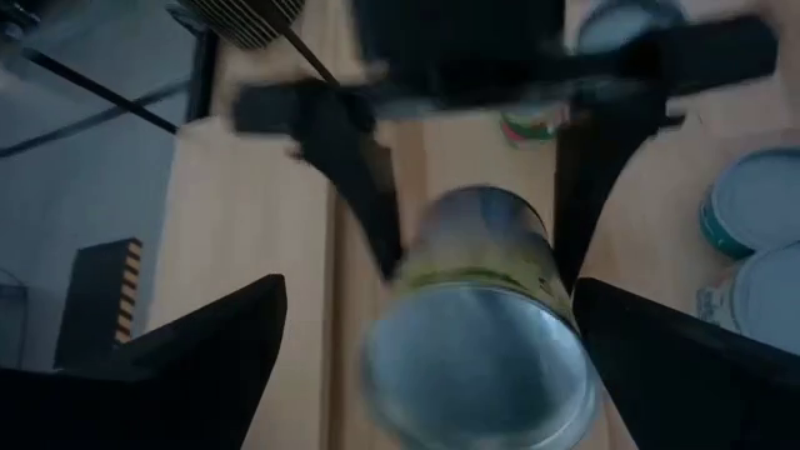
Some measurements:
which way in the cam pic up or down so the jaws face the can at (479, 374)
down
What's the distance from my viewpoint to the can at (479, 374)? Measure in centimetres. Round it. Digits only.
10
